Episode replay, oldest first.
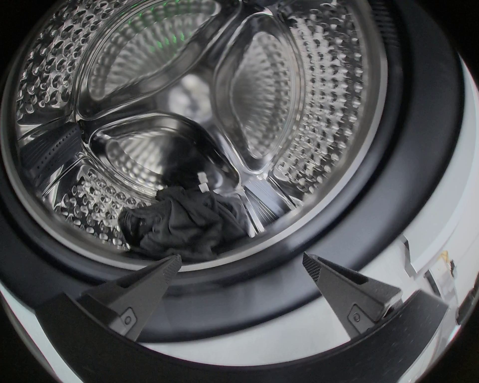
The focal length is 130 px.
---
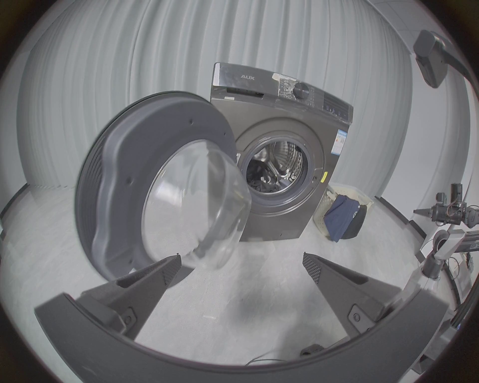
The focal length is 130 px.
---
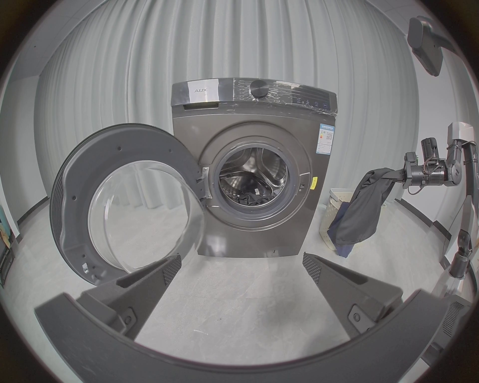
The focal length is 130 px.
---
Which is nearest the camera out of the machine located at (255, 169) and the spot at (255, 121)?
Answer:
The spot at (255, 121).
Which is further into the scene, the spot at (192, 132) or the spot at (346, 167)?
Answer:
The spot at (346, 167) is farther.
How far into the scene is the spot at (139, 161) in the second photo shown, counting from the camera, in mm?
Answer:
Close to 124 mm.
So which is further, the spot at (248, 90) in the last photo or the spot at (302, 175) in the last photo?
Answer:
It would be the spot at (302, 175) in the last photo.
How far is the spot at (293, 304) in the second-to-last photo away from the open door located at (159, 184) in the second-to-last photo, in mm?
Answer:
Around 717 mm.
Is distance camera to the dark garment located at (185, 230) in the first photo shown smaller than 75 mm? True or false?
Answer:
False.
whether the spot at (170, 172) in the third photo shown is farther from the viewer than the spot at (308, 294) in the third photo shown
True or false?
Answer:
False.
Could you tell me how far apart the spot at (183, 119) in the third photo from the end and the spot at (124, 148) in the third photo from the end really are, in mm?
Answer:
It's about 143 mm.
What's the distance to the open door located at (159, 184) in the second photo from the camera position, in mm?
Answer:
It's 162 mm away.
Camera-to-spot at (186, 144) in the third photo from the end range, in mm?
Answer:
Roughly 259 mm.
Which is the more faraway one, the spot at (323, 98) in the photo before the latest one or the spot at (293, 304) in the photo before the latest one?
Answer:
The spot at (293, 304) in the photo before the latest one is more distant.
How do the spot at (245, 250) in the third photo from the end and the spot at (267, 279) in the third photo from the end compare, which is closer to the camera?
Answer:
The spot at (267, 279) in the third photo from the end is nearer.
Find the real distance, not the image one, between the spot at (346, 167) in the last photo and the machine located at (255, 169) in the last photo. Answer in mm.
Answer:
Just about 993 mm.
